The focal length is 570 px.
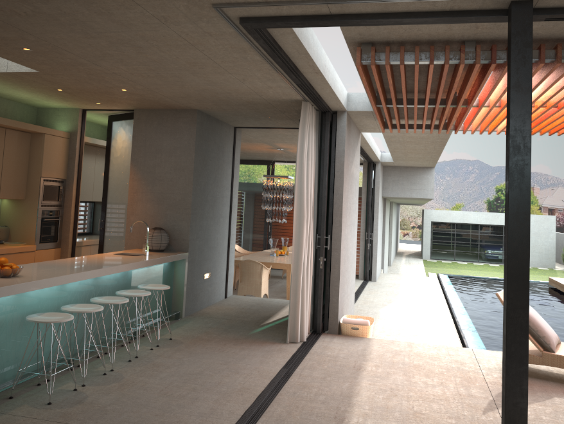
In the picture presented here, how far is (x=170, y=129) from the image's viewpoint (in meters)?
8.19

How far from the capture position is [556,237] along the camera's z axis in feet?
114

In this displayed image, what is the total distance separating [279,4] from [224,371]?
3.62 m

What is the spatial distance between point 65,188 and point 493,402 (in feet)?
21.2

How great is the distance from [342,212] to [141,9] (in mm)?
4435

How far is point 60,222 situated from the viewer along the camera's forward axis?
27.9 feet

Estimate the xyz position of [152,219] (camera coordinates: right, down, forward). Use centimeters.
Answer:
(-188, 10, 825)

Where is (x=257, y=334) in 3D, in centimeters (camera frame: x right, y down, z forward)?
(-31, 153, 731)

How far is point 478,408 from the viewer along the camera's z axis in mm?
5103

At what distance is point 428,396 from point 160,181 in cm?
471

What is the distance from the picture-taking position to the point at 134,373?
5.48 metres

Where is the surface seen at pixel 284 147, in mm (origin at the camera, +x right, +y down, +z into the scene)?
(66, -1481, 12884)

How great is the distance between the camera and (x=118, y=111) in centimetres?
868

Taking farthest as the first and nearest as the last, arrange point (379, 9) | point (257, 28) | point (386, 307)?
point (386, 307), point (257, 28), point (379, 9)

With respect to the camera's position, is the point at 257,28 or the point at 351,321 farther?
the point at 351,321

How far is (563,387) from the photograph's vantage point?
5.86 m

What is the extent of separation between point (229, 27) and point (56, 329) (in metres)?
3.30

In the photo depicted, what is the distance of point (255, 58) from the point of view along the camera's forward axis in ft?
16.5

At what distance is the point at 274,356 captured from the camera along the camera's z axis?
6.35 meters

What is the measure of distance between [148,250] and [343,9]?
185 inches

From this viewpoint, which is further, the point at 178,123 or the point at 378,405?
the point at 178,123

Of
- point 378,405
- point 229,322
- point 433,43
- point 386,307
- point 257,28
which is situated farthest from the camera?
point 386,307

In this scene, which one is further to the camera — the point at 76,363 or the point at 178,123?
the point at 178,123
